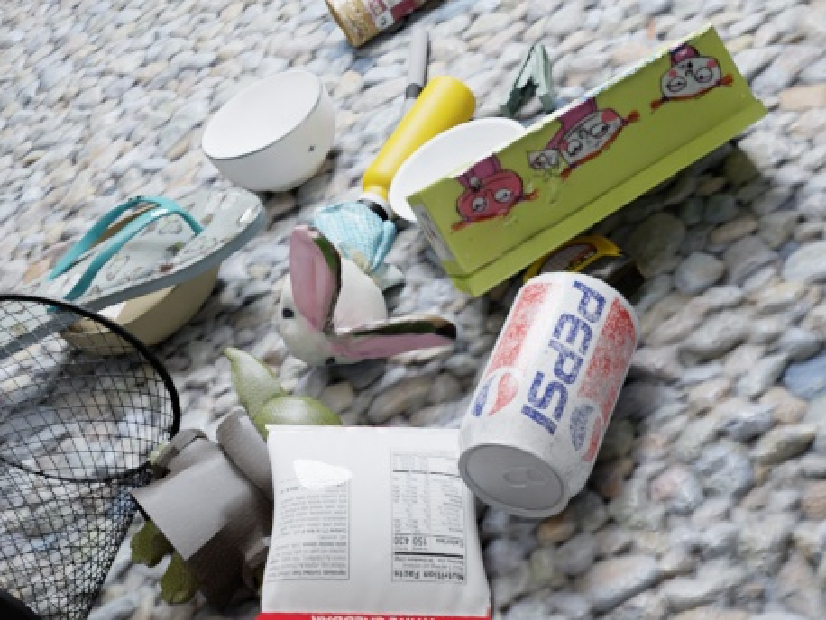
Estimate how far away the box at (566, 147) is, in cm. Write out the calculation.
Edge pixels: (435, 250), (742, 72)
True size ~ 23.3 cm
Apparent size = sqrt((742 - 435)**2 + (250 - 72)**2) = 355 px
Focal length ~ 1650 px
Depth = focal length * true size / apparent size = 1650 * 23.3 / 355 = 108.3 cm
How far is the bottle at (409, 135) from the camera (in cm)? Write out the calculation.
Edge pixels: (465, 83), (361, 192)
True size ~ 11.5 cm
Apparent size = sqrt((465 - 361)**2 + (192 - 83)**2) = 151 px
Depth = focal length * true size / apparent size = 1650 * 11.5 / 151 = 125.7 cm
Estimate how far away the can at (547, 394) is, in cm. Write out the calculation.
Edge pixels: (589, 276), (501, 510)
True size ~ 14.7 cm
Apparent size = sqrt((589 - 501)**2 + (510 - 276)**2) = 250 px
Depth = focal length * true size / apparent size = 1650 * 14.7 / 250 = 97.0 cm
